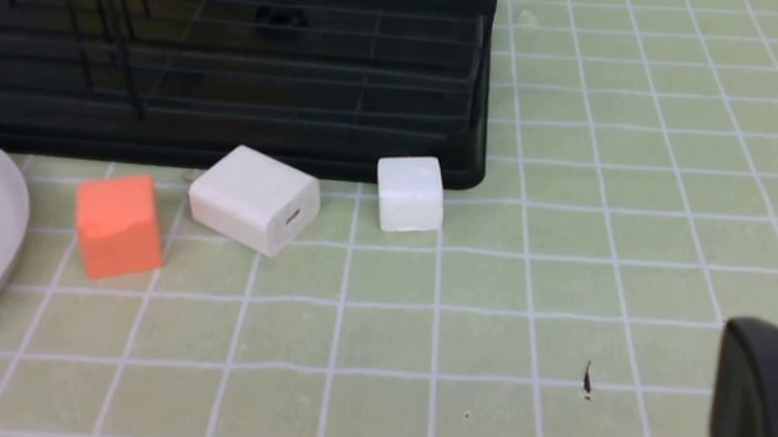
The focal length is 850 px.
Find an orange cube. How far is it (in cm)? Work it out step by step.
Pixel: (119, 237)
Edges: (111, 179), (124, 274)
Size in the image = √((124 − 111)² + (274 − 179)²) = 96 px
True size ≈ 5.0 cm
Depth = focal length × true size / size in the image = 850 × 5.0 / 96 = 44.3 cm
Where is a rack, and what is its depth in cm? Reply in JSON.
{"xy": [328, 45], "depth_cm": 60.4}
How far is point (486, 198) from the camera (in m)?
0.516
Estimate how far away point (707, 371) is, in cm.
43.8
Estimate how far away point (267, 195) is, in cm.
46.0
